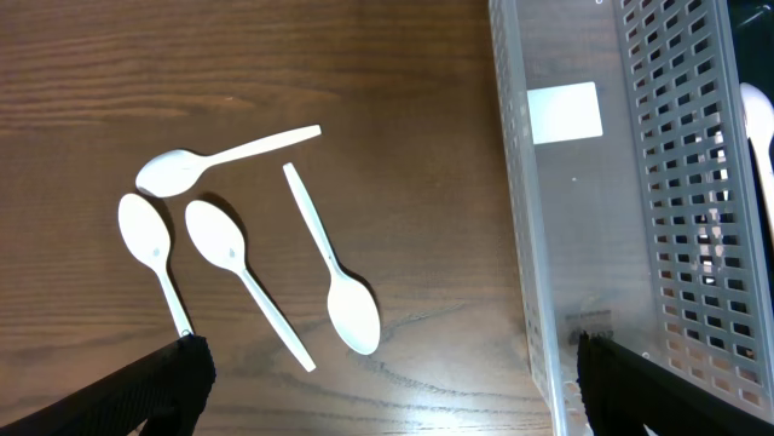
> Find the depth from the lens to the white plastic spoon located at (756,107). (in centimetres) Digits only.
30.5
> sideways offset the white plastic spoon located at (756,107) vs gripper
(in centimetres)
right: 28.8
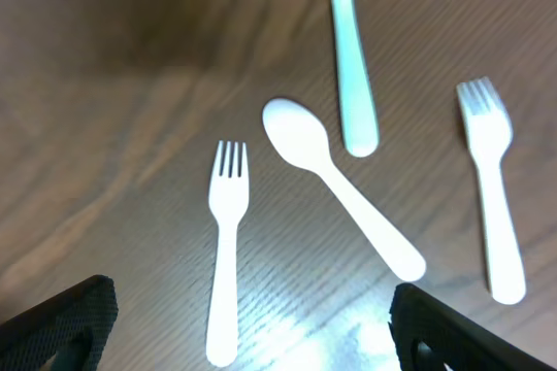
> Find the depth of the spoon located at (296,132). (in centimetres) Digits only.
22.1
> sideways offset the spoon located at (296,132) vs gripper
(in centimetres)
right: 2.9
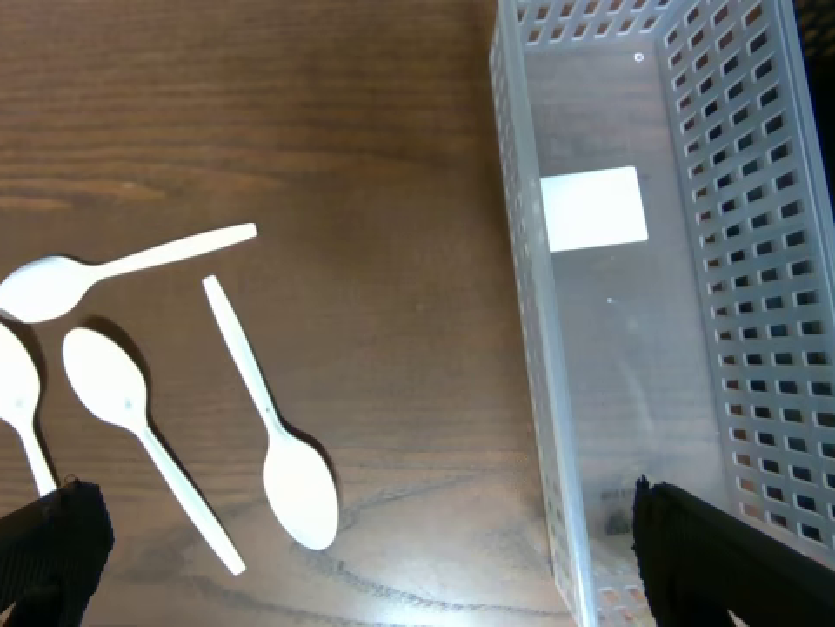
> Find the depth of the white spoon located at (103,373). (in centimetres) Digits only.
32.8
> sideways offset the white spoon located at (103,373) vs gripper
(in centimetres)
left: 15.2
